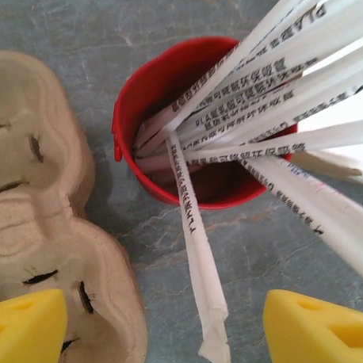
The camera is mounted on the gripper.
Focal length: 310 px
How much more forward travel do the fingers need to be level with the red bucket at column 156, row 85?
13.1 cm.

